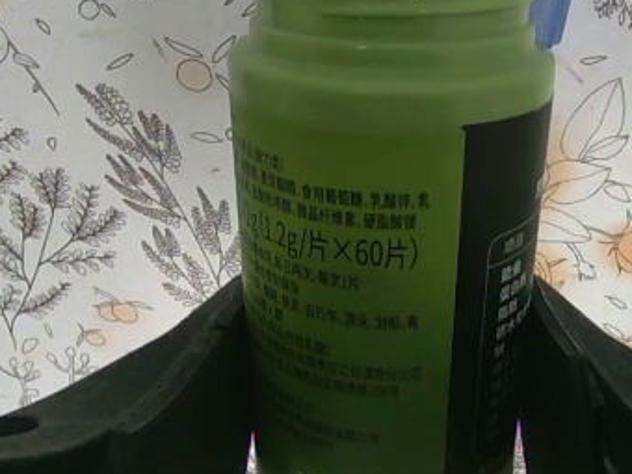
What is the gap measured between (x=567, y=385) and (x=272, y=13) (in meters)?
0.059

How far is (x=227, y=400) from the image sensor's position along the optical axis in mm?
101

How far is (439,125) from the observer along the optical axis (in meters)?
0.090

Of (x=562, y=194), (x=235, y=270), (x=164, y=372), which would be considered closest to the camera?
(x=164, y=372)

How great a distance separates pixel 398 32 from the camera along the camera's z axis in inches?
3.44

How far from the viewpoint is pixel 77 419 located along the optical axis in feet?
0.260

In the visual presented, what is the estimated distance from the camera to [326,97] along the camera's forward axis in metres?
0.090

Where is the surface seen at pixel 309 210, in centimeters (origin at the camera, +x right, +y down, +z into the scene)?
(-0.1, -0.4, 9.8)

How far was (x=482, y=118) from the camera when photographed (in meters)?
0.091

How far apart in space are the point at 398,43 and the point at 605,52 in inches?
3.79

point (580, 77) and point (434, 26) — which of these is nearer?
point (434, 26)

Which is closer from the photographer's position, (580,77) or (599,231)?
(580,77)

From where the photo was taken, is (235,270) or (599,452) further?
(235,270)

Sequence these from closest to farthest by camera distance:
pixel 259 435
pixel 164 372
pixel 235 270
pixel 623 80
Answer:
pixel 164 372
pixel 259 435
pixel 623 80
pixel 235 270

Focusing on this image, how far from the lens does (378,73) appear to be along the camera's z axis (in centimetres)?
8.9

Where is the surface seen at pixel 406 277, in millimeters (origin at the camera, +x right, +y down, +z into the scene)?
(12, 6, 99)

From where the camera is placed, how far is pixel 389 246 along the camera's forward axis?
97mm

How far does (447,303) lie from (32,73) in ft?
0.446

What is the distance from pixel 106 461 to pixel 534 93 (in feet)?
0.225

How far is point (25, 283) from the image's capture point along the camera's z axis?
0.813ft

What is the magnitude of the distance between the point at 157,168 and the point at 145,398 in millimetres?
128

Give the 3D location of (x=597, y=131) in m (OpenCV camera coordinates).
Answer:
(0.071, -0.027, 0.177)
